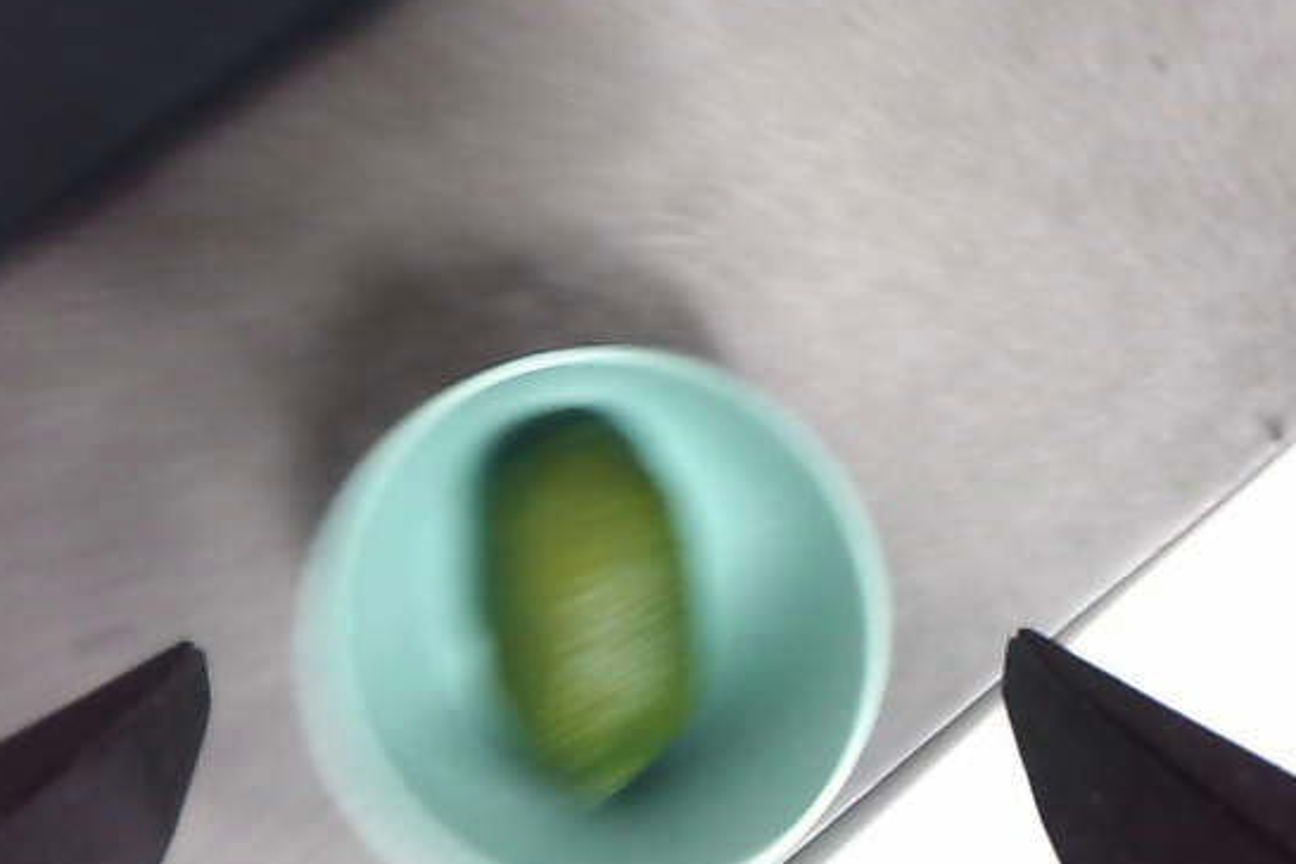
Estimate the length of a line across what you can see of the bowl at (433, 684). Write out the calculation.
True size ≈ 12.0 cm
Edges: (357, 471), (822, 809)
Apparent size = √((822 − 357)² + (809 − 471)²) = 575 px
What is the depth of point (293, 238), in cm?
26.8
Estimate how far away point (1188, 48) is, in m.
0.301
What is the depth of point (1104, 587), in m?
0.296
